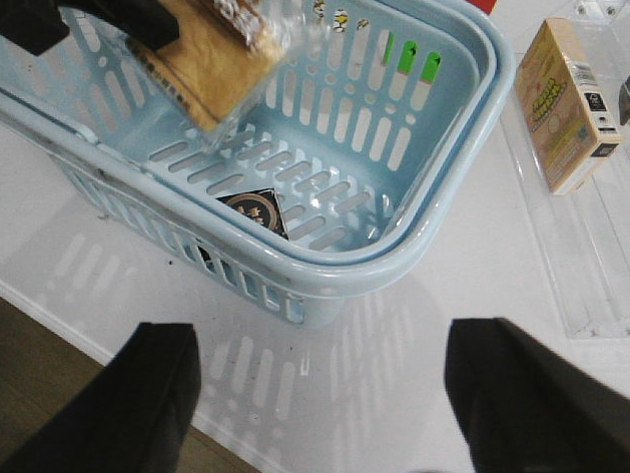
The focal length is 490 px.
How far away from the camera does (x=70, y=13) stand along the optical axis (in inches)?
13.90

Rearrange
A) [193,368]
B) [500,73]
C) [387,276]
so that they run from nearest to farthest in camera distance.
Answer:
1. [193,368]
2. [387,276]
3. [500,73]

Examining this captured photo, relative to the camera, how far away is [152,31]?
10.84 inches

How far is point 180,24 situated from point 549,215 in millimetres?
373

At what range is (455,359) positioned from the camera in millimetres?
102

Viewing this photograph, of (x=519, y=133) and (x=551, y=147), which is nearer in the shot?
(x=551, y=147)

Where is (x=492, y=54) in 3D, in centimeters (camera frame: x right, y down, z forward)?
(11.1, -11.4, 30.9)

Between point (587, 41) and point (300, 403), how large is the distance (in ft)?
1.401

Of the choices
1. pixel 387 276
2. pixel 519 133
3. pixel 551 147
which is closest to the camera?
pixel 387 276

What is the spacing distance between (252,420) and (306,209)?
0.598 ft

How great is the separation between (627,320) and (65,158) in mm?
450

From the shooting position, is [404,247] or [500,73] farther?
[500,73]

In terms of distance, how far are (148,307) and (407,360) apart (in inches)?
8.39

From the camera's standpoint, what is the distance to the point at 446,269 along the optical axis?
442 mm

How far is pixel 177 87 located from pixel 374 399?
0.871 feet

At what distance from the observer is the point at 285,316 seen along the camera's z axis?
0.388 m

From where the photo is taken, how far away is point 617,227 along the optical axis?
1.566ft

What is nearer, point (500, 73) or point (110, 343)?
point (500, 73)

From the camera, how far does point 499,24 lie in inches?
23.55

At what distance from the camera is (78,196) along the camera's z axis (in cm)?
44.6

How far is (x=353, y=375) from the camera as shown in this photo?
1.285ft

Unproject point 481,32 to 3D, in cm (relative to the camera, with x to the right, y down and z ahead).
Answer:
(10.7, -13.1, 31.7)

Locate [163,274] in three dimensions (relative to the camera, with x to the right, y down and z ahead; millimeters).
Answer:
(-127, 32, 417)
